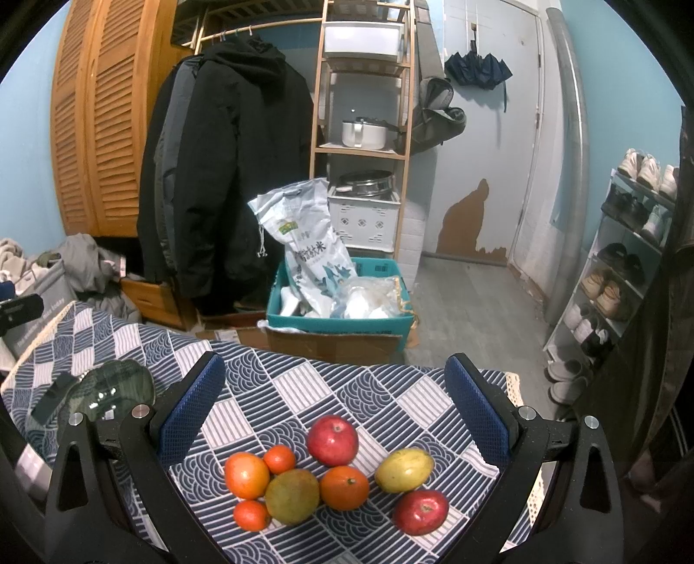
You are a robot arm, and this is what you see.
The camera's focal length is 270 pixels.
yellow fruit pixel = (x=404, y=470)
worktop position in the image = (x=304, y=382)
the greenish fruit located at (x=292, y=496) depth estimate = 22.7 centimeters
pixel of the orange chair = not visible
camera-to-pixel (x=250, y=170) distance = 62.6 centimeters
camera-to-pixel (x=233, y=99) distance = 54.7 centimeters
